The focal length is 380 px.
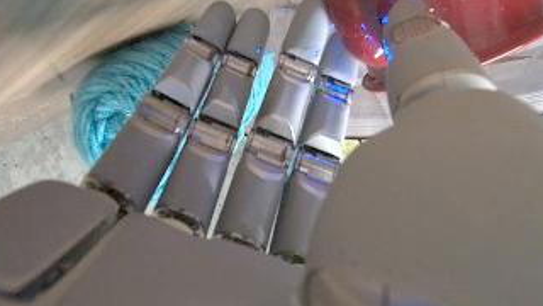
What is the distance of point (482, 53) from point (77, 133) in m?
0.22

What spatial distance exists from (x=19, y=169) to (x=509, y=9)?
0.58 meters

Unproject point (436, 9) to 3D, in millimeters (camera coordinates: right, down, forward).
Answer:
(62, -50, 144)

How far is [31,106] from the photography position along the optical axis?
29.7cm

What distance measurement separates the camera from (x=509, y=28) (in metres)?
0.14

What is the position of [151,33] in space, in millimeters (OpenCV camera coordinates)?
(-82, -75, 254)

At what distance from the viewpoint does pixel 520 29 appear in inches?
5.52

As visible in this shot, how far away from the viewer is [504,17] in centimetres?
14.0

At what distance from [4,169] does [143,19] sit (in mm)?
427

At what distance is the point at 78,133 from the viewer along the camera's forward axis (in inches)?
8.88

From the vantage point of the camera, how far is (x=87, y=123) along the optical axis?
0.22m

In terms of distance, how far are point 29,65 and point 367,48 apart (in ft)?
0.49

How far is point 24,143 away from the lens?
1.735 ft

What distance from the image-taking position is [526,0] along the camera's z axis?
5.48 inches

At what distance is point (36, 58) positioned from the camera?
16.3cm

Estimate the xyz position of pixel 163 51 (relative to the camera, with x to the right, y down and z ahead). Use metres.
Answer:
(-0.070, -0.060, 0.240)

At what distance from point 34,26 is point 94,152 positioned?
11.1 centimetres
